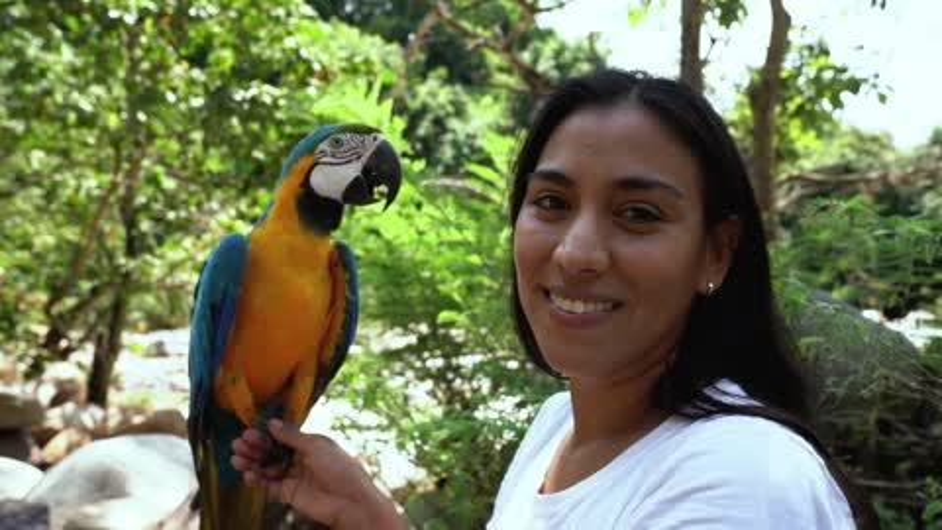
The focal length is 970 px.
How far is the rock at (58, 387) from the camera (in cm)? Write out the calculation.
Opposite edges: (35, 390), (86, 390)
Actual span ≈ 32.6 cm
Span in the image = 86 − 35 = 51 px
Distance from the camera = focal length × actual span / span in the image = 970 × 32.6 / 51 = 620.0 cm
